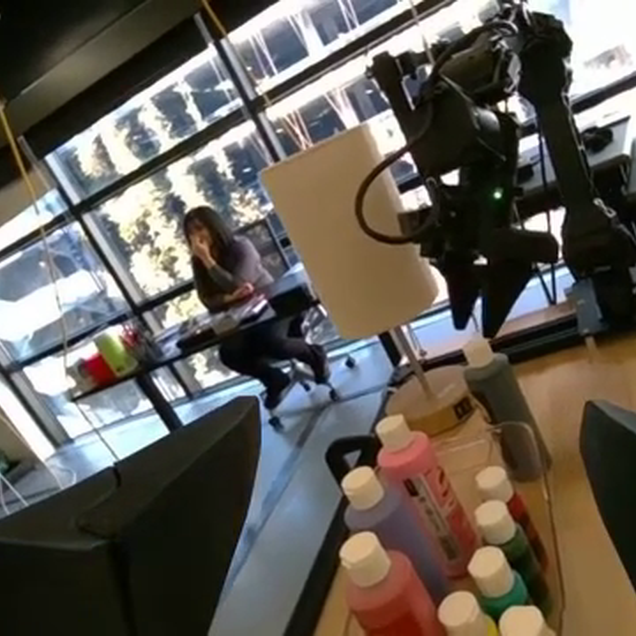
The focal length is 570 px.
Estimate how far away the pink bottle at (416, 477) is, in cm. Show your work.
True span ≈ 16.9 cm
Edges: (386, 417), (465, 575)
Span in the image = √((465 − 386)² + (575 − 417)²) = 177 px
Distance = focal length × true span / span in the image = 570 × 16.9 / 177 = 54.4 cm
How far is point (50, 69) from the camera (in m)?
3.391
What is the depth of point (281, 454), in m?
2.991
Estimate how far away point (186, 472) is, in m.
0.074
